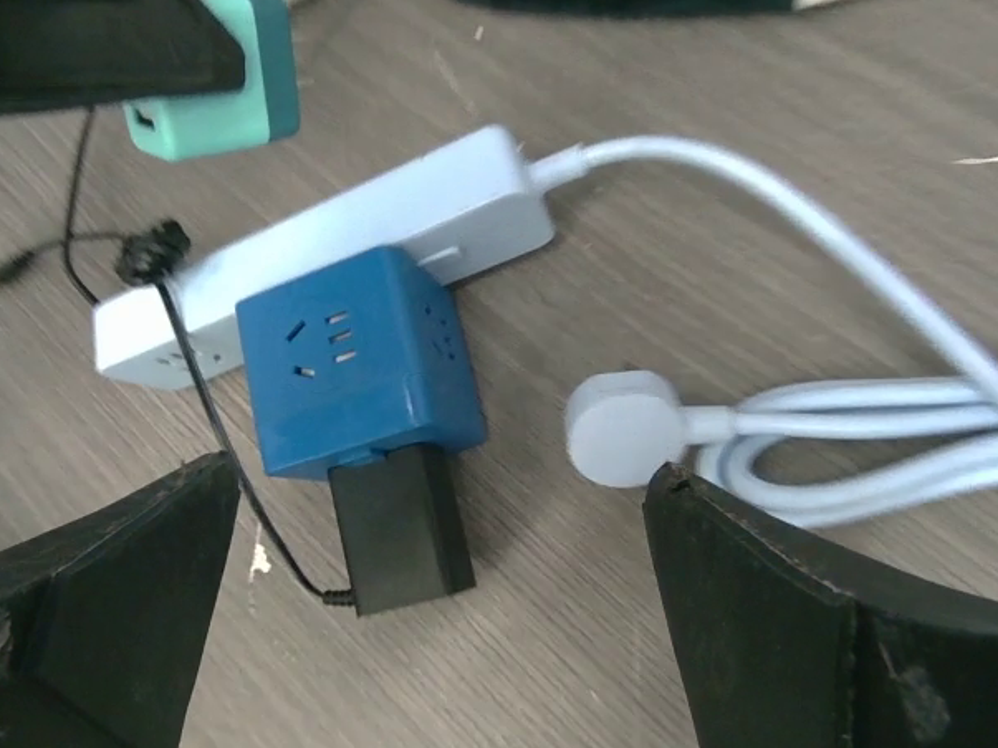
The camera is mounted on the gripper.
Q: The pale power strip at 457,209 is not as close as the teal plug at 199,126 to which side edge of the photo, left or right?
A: left
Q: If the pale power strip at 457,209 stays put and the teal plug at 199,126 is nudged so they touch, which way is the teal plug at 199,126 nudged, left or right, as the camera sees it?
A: right
